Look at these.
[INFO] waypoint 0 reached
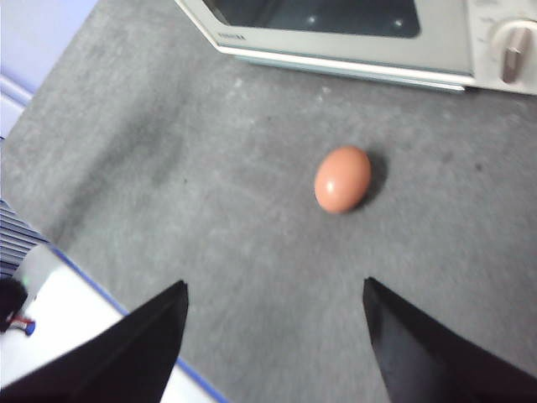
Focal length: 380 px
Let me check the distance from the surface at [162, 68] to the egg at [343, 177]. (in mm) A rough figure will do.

382

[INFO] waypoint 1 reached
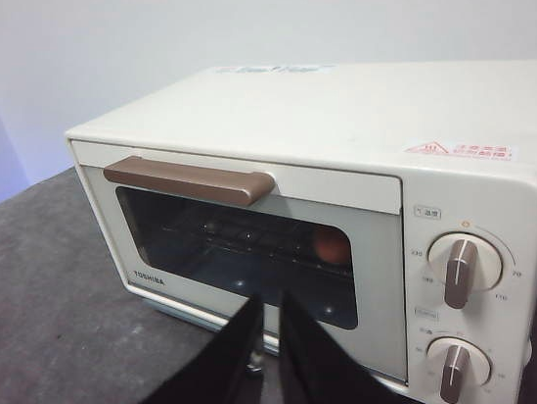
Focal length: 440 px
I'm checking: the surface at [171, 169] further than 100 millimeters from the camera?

yes

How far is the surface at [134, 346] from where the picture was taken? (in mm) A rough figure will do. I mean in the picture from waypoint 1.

432

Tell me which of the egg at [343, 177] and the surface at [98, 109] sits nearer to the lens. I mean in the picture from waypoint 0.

egg at [343, 177]

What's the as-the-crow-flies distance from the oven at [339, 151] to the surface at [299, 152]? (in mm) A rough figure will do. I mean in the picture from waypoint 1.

25

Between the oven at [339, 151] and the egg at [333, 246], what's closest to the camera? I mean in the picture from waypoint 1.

oven

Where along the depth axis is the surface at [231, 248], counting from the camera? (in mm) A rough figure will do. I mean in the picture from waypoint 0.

377

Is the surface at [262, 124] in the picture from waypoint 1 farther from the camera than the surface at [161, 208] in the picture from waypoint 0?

no

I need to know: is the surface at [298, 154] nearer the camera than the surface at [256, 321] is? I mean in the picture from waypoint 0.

no

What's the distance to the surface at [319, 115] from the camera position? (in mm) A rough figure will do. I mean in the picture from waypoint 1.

314

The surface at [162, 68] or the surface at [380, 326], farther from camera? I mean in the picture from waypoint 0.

surface at [162, 68]

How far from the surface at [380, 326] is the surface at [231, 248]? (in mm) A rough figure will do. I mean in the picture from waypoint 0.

284

